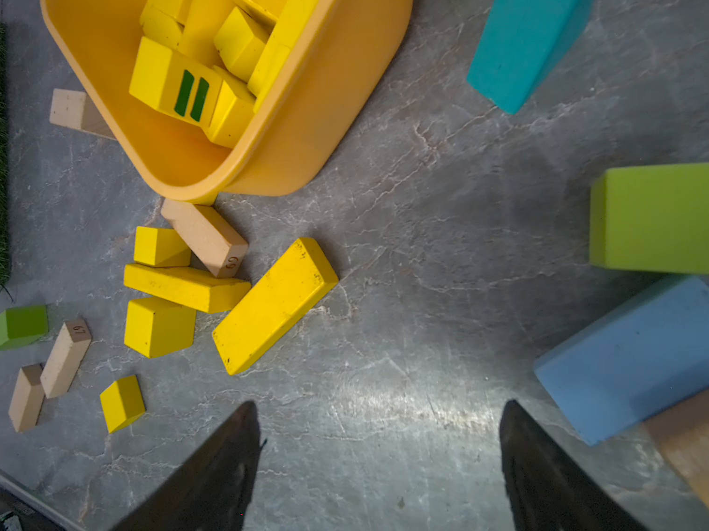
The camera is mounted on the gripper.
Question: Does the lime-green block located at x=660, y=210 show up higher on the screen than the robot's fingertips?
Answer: Yes.

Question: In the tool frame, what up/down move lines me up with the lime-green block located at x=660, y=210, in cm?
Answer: up by 5.4

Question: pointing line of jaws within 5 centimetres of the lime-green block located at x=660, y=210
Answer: No.

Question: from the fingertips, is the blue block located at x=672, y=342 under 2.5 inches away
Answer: No.

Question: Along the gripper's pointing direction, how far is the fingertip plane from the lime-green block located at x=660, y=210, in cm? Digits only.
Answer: 2.6

